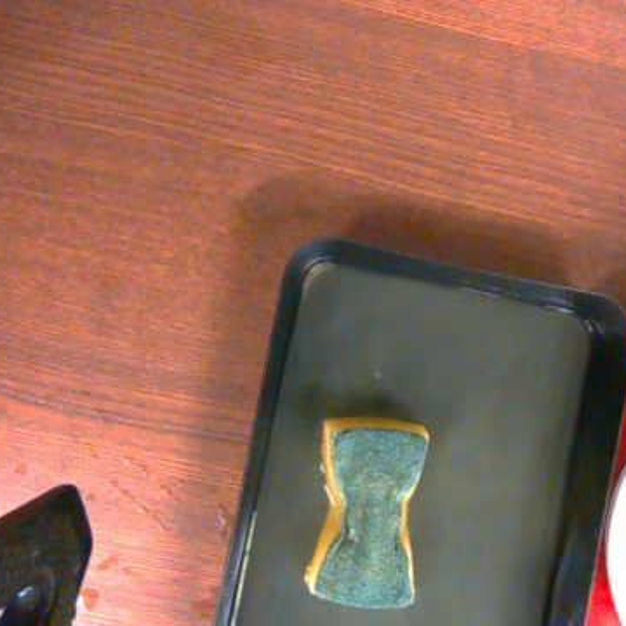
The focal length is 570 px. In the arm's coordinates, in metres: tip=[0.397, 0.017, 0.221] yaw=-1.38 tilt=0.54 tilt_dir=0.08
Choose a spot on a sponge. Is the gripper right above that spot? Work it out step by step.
Sponge: at (374, 446)
Where the gripper would land: (342, 404)
Error right in the image: about 0.017 m
Error up in the image: about -0.020 m
Image right, in the arm's axes = (cos(yaw), sin(yaw)) = (cos(-1.38), sin(-1.38)) = (0.190, -0.982)
Image up, in the arm's axes = (-sin(yaw), cos(yaw)) = (0.982, 0.190)
Move = error right * image right + error up * image up = 0.017 * (0.190, -0.982) + (-0.020) * (0.982, 0.190) = (-0.016, -0.020) m
Goal = tip + move = (0.397, 0.017) + (-0.016, -0.020) = (0.381, -0.003) m
Length of the move = sqrt((-0.016)^2 + (-0.020)^2) = 0.026 m
Lined up (within 0.02 m)? 0.026 >= 0.02, so no
